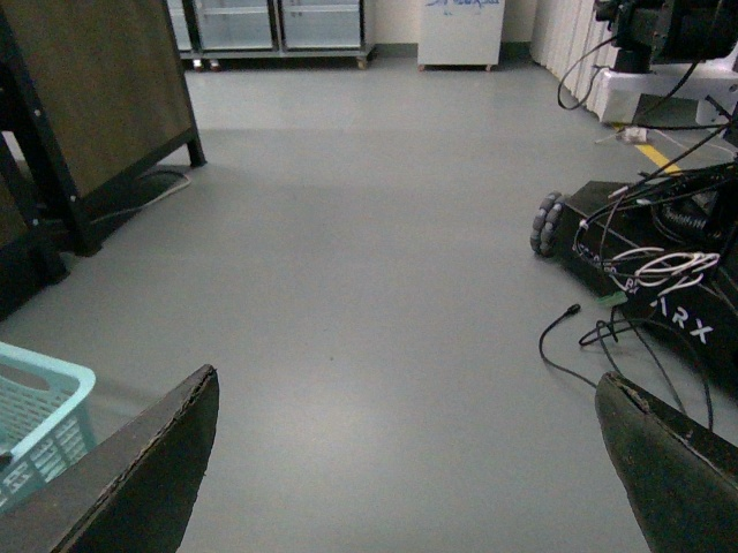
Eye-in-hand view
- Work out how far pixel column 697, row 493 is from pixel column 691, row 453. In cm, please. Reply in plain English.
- Looks like 0.6 cm.
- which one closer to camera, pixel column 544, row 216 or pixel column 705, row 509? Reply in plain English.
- Pixel column 705, row 509, I think.
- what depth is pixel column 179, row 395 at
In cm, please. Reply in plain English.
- I'd estimate 8.6 cm.
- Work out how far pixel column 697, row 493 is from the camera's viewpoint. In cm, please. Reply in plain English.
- Roughly 7.3 cm.
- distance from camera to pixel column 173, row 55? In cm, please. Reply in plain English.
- Its depth is about 154.1 cm.
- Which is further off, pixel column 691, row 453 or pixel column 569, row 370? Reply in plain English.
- Pixel column 569, row 370 is farther.
